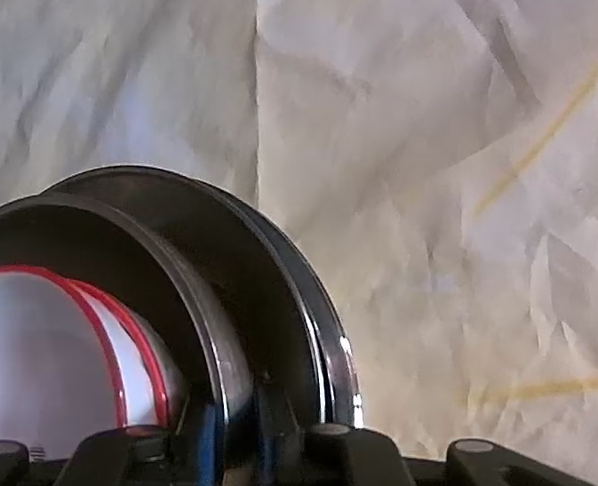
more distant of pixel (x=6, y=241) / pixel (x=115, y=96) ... pixel (x=115, y=96)
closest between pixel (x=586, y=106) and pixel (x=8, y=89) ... pixel (x=586, y=106)
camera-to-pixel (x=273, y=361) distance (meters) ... 0.153
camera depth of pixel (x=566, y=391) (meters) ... 0.175
